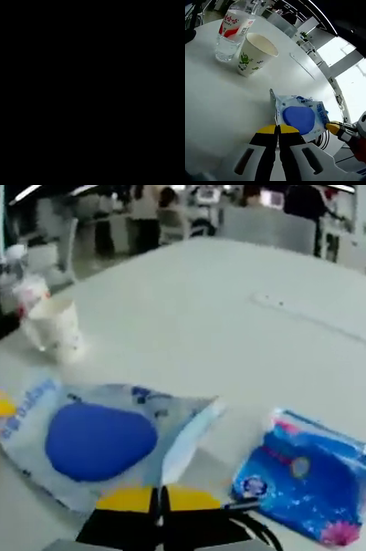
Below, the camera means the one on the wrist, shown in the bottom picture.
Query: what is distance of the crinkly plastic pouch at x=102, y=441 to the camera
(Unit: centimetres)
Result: 17.7 cm
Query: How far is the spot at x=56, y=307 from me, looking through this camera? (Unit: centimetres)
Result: 28.8 cm
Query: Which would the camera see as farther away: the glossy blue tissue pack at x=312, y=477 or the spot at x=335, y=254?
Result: The spot at x=335, y=254
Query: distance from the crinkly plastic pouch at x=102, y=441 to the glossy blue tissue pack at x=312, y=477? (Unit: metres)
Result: 0.181 m
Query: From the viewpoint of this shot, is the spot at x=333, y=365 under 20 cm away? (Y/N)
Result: N
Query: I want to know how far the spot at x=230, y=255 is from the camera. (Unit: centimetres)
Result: 71.0 cm
